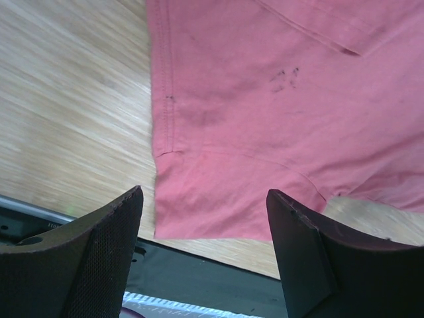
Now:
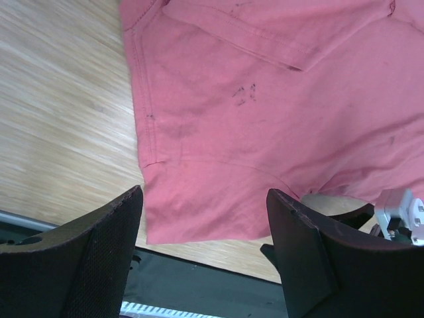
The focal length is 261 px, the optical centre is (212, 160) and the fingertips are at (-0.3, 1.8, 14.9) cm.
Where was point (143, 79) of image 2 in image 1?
[165, 51]
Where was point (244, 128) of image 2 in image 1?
[276, 119]
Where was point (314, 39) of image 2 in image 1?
[380, 16]
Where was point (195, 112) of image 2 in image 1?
[223, 97]
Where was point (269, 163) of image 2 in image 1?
[299, 160]
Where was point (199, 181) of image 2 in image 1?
[218, 175]
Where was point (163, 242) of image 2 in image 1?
[172, 238]
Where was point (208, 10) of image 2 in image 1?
out of view
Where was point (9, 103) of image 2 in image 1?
[1, 69]
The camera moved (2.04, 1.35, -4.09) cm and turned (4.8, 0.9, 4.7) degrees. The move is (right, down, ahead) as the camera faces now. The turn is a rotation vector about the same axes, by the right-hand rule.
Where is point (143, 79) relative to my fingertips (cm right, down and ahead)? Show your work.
Same point in image 1: (165, 51)
Lens distortion: small
Without the rotation = (165, 51) rotated by (-4.8, -0.9, -4.7) degrees = (155, 80)
Shift in x = 155 - 143 = 12 px
Pixels from centre = 155 - 212 = -57 px
Depth = (focal length * move right - pixels from centre * move ahead) / shift = (261 * 2.04 - (-57) * (-4.09)) / 12 = (532.44 - 233.13) / 12 = 299.31 / 12 = 24.9 cm
Right of the camera = (x - centre x) * depth / focal length = (143 - 212) * 24.9 / 261 = -6.6 cm
Down from the camera = (y - centre y) * depth / focal length = (79 - 160) * 24.9 / 261 = -7.7 cm
From the fingertips = (right, down, depth) - fingertips = (-6.6, -7.7, 24.9) - (-0.3, 1.8, 14.9) = (-6.3, -9.5, 10.0) cm
If I closed now, would that point be between the fingertips? no
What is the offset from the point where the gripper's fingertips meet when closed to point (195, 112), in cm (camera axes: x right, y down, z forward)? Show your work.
Same point in image 1: (223, 97)
Lens distortion: small
Without the rotation = (223, 97) rotated by (-4.8, -0.9, -4.7) degrees = (215, 119)
Shift in x = 215 - 195 = 20 px
Pixels from centre = 215 - 212 = 3 px
Depth = (focal length * move right - pixels from centre * move ahead) / shift = (261 * 2.04 - 3 * (-4.09)) / 20 = (532.44 - (-12.27)) / 20 = 544.71 / 20 = 27.2 cm
Right of the camera = (x - centre x) * depth / focal length = (195 - 212) * 27.2 / 261 = -1.8 cm
Down from the camera = (y - centre y) * depth / focal length = (112 - 160) * 27.2 / 261 = -5.0 cm
From the fingertips = (right, down, depth) - fingertips = (-1.8, -5.0, 27.2) - (-0.3, 1.8, 14.9) = (-1.5, -6.8, 12.3) cm
If I closed now, would that point be between the fingertips? no
